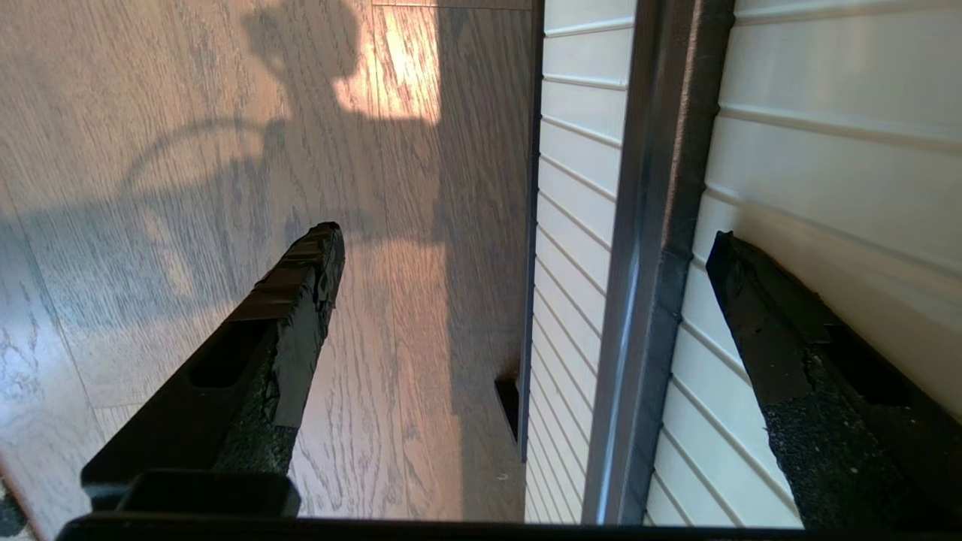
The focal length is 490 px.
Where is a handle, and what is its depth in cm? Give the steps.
Pixel: (654, 226)
Opposite edges: (610, 256), (688, 265)
Span in pixels = sqrt((688 - 610)**2 + (265 - 256)**2) = 79 px
Real span ~ 2.5 cm
Distance from the camera = focal length * real span / span in pixels = 490 * 2.5 / 79 = 15.5 cm
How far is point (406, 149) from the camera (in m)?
0.383
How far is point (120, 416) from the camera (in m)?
0.421
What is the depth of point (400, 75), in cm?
36.1
